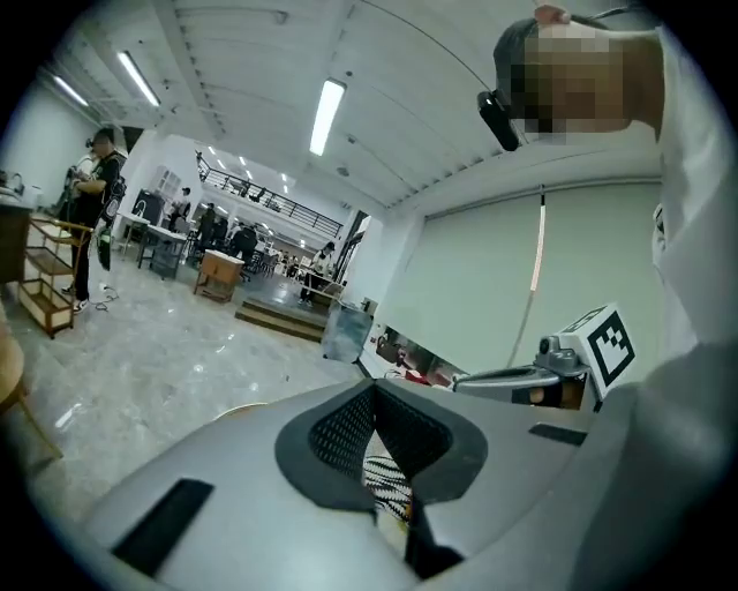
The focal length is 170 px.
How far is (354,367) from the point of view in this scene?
94.74 inches

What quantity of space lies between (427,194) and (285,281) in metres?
4.38

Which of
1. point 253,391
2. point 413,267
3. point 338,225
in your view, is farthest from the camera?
point 338,225

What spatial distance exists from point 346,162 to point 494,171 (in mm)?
2128

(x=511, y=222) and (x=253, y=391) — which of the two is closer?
(x=253, y=391)

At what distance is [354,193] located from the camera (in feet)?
10.28

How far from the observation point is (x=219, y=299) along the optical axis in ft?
7.91

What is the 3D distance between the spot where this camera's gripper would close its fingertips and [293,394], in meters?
1.65

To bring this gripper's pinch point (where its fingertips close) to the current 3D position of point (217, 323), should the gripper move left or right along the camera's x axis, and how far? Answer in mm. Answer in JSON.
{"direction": "left", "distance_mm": 1961}

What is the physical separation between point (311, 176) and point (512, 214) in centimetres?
319.5

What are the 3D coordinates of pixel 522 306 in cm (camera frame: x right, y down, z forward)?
(119.1, 9.9, 110.6)

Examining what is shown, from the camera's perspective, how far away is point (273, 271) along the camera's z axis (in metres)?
4.76

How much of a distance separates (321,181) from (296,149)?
2.397ft

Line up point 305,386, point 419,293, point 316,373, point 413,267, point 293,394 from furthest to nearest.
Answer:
point 413,267 > point 419,293 > point 316,373 > point 305,386 > point 293,394

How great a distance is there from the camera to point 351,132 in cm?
172.9

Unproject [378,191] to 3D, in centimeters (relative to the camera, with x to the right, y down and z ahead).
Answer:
(15.3, -189.1, 292.7)

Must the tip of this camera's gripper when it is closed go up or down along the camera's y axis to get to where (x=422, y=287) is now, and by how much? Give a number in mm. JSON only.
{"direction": "up", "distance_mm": 129}

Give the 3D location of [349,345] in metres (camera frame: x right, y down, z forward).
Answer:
(-0.296, 0.750, 2.447)

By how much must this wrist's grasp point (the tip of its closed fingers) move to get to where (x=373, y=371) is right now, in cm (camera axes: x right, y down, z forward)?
(2.6, 95.8, 205.7)

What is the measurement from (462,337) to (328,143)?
10.005ft

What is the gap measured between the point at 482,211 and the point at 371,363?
2.33 m

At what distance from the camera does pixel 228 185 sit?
12.874ft

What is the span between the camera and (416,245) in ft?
8.59

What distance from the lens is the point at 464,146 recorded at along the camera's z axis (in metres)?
1.38

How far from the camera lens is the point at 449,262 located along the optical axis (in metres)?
1.94

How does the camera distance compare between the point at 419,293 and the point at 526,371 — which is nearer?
the point at 526,371

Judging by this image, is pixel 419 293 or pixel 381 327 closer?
pixel 419 293
